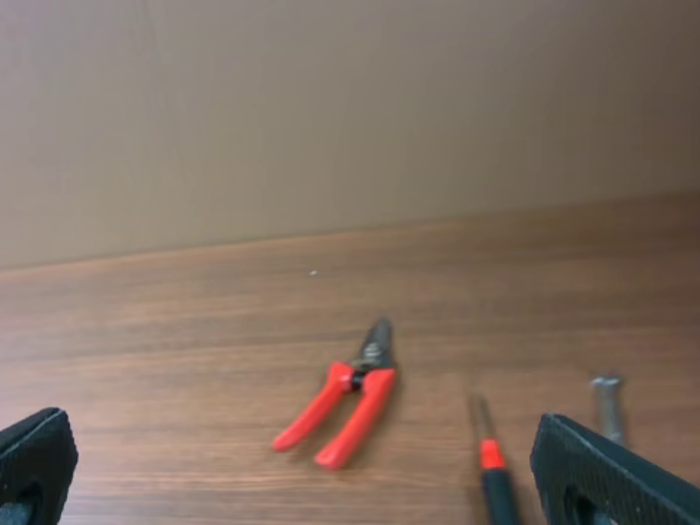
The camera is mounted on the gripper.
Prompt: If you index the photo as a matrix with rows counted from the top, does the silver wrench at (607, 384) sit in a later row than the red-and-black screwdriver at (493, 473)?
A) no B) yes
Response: A)

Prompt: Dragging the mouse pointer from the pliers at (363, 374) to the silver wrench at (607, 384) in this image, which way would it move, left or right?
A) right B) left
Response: A)

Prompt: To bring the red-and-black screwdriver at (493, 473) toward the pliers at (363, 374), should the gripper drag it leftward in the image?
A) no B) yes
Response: B)

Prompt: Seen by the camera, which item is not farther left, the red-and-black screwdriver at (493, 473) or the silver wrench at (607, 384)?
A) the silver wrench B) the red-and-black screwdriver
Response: A)

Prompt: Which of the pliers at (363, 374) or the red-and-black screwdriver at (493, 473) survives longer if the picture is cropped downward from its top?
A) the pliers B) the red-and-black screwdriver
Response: B)

